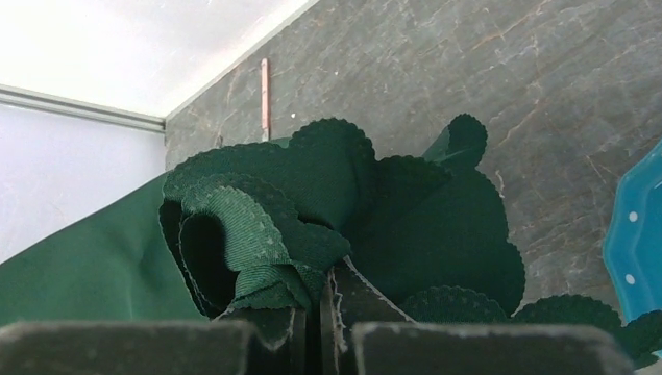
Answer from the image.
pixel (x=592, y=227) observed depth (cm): 34.9
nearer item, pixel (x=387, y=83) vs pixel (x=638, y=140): pixel (x=638, y=140)
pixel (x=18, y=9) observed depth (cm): 66.0
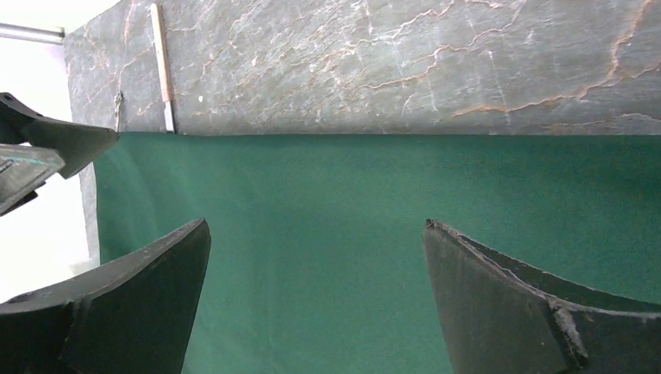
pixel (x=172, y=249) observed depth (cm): 11.0
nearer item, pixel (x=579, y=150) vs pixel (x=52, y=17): pixel (x=579, y=150)
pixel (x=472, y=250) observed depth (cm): 10.8
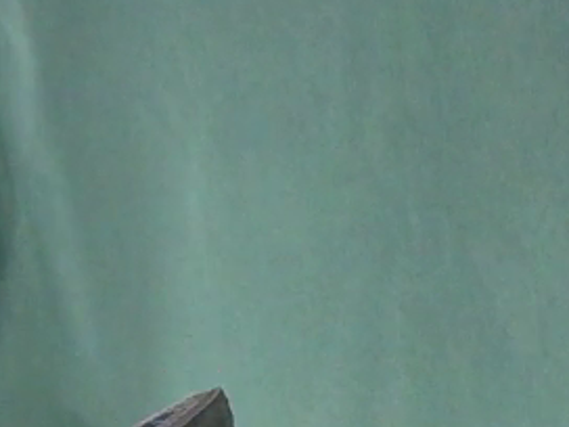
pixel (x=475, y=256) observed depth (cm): 25.0
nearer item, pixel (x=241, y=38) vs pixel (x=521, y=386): pixel (x=521, y=386)
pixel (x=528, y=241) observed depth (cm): 23.3
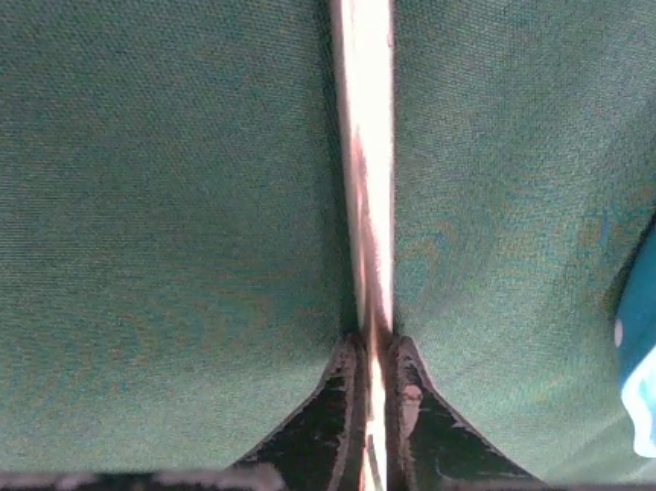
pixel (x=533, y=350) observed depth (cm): 17.6
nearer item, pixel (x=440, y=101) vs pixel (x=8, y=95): pixel (x=8, y=95)
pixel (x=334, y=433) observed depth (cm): 9.0
